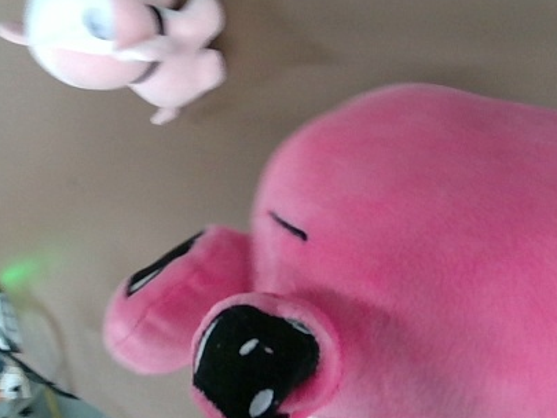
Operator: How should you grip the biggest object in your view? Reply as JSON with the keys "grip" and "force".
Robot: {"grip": "pinch one of the stubby protruding parts or a fold of the soft fabric, as the body is wide", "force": "gentle to moderate, since it is soft and will squash"}
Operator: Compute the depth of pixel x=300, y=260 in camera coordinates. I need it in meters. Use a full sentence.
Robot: As far as I can tell, pixel x=300, y=260 is 0.171 meters from the camera.
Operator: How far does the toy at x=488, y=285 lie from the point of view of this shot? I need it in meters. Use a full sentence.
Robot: The toy at x=488, y=285 has a depth from the camera of 0.162 meters.
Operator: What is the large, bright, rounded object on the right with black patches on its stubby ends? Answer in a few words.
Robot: A plush toy
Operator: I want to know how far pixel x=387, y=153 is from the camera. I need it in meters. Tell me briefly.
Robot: The distance from the camera to pixel x=387, y=153 is 0.189 meters.
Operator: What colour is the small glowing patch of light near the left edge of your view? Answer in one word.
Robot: Green
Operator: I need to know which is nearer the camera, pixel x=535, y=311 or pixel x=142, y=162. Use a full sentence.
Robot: Between pixel x=535, y=311 and pixel x=142, y=162, the lens is nearest to pixel x=535, y=311.
